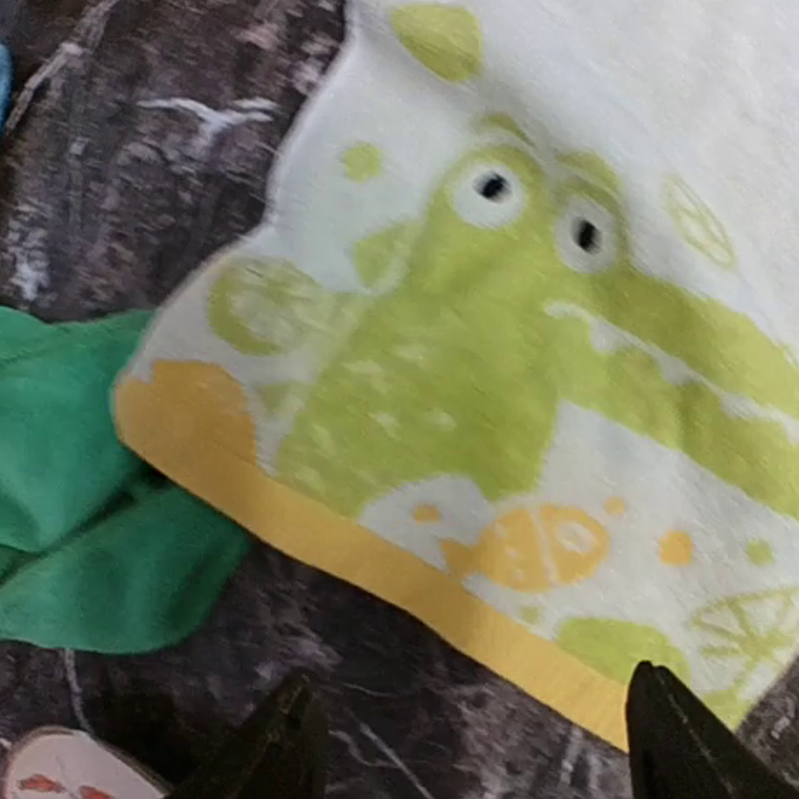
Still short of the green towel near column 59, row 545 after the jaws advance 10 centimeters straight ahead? No
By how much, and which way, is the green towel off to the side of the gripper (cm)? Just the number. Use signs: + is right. -15.1
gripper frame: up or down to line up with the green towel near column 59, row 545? down
